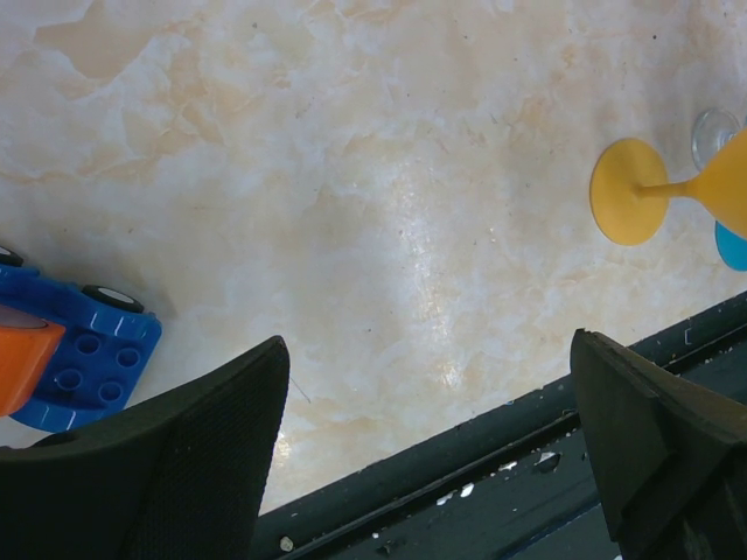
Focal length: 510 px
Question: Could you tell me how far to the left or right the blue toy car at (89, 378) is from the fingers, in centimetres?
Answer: 14.6 centimetres to the left

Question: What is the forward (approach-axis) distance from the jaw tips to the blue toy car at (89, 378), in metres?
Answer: 0.022 metres

